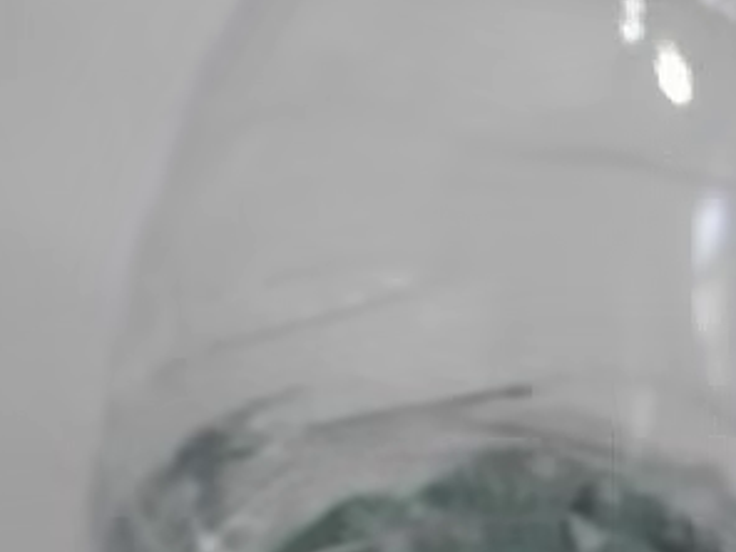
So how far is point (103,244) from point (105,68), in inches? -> about 3.5 inches
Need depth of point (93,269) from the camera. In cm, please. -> about 28.7 centimetres
